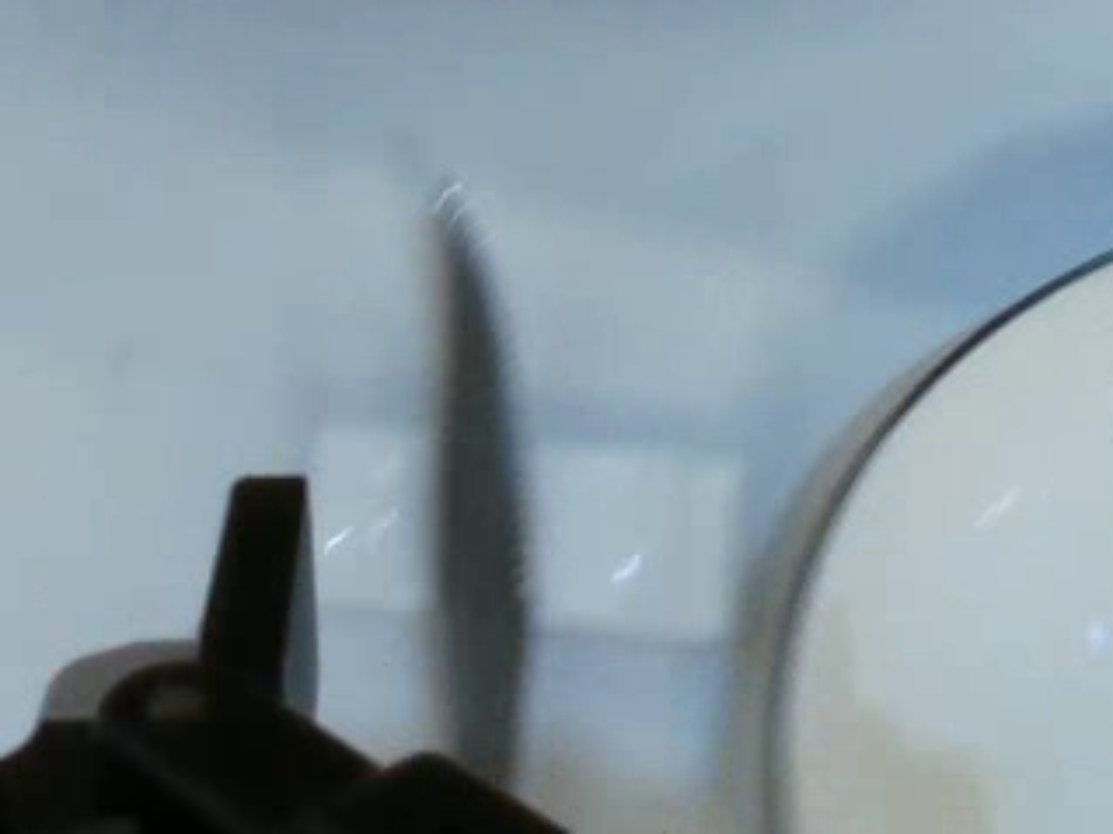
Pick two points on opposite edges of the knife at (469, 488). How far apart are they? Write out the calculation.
Real span ~ 1.5 cm
Endpoints: (433, 488), (523, 488)
Apparent span = 523 - 433 = 90 px
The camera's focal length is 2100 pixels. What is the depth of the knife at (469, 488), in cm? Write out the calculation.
Distance from the camera = focal length * real span / apparent span = 2100 * 1.5 / 90 = 35.0 cm
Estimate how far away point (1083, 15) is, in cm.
36.7
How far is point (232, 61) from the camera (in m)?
0.40
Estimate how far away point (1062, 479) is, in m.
0.34
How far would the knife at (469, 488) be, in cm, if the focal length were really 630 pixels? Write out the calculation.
Distance from the camera = focal length * real span / apparent span = 630 * 1.5 / 90 = 10.5 cm
